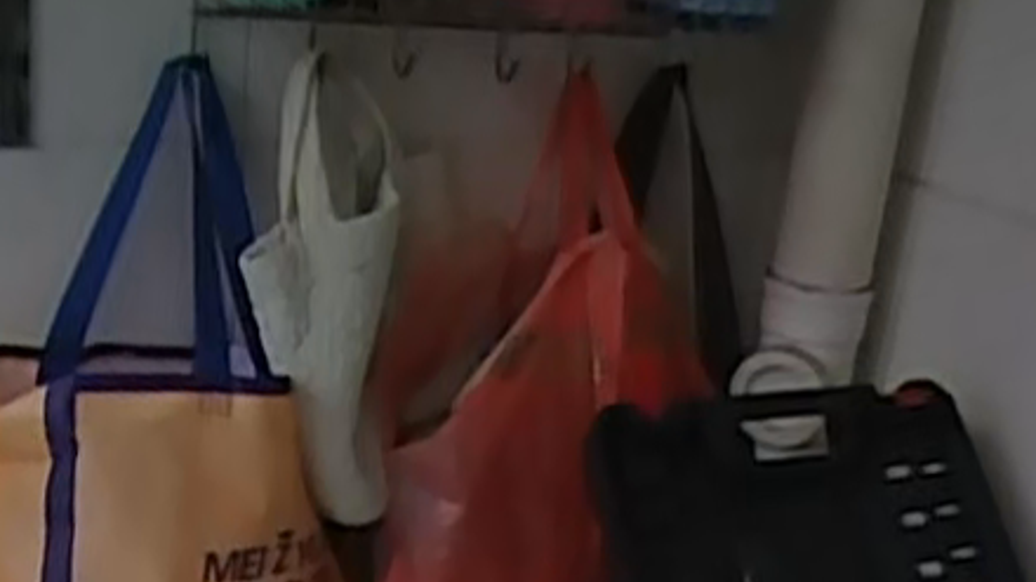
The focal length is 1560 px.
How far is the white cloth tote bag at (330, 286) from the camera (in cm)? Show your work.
Endpoints: (348, 72), (324, 514)
True size ≈ 29.1 cm
Size in the image = √((348 − 324)² + (514 − 72)²) = 443 px
Depth = focal length × true size ÷ size in the image = 1560 × 29.1 ÷ 443 = 102.5 cm
